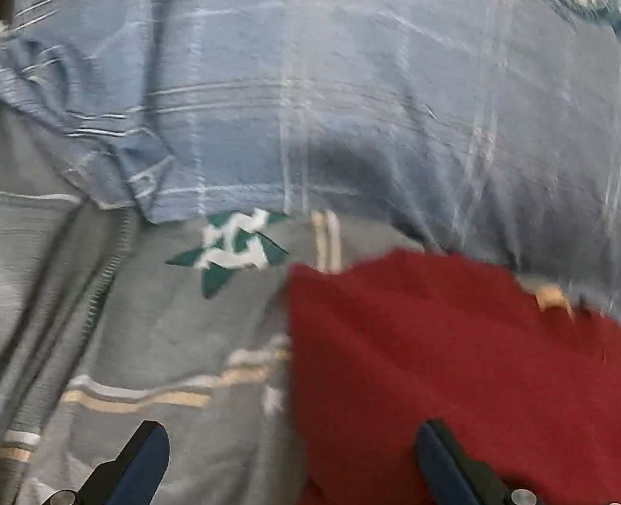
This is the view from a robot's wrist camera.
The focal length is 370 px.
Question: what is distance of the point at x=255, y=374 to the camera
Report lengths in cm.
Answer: 17.9cm.

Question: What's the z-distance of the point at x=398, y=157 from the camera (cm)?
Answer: 27.7cm.

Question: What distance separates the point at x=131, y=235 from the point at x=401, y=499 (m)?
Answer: 0.263m.

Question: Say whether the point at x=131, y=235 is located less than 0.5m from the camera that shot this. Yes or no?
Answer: Yes.

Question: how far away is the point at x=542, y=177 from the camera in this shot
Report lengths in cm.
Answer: 27.7cm.

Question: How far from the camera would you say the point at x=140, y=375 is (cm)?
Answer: 17.3cm.

